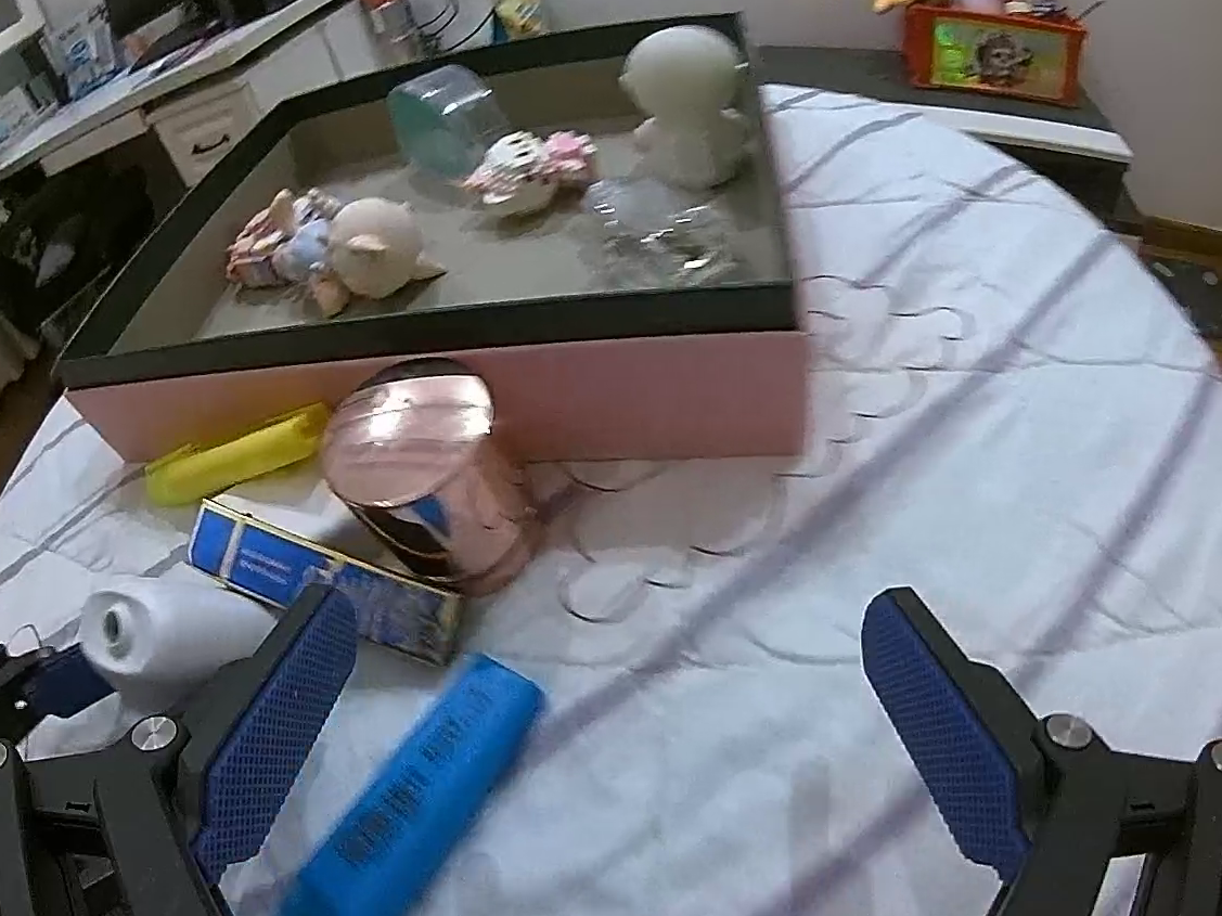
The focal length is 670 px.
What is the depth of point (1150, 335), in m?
0.180
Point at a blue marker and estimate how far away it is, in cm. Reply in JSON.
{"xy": [421, 801], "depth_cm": 12.7}
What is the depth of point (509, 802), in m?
0.134
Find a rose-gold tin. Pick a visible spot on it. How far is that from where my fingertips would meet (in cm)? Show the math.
Where the fingertips would meet: pixel (608, 597), depth ≈ 12.9 cm
Rose-gold tin: pixel (414, 459), depth ≈ 14.9 cm
Ahead = object depth - fingertip depth = 14.9 - 12.9 = 2.0 cm
Right of the fingertips ≈ -4.4 cm
Down from the fingertips ≈ -2.6 cm
Straight-line distance = sqrt(ahead^2 + right^2 + down^2) = sqrt(2.0^2 + (-4.4)^2 + (-2.6)^2) = 5.5 cm
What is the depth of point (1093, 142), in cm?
80.2
